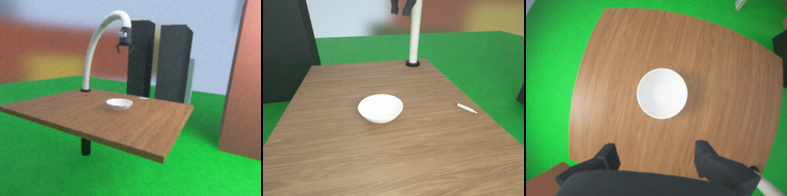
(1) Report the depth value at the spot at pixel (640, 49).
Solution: ~43.7 centimetres
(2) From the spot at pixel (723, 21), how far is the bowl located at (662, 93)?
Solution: ~124.6 centimetres
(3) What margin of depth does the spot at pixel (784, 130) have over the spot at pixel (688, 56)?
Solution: ~46.9 centimetres
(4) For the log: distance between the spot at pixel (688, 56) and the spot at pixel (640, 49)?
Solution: ~18.3 centimetres
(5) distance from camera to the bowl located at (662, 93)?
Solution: ~41.9 centimetres
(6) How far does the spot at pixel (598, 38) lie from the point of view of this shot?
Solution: ~45.6 centimetres
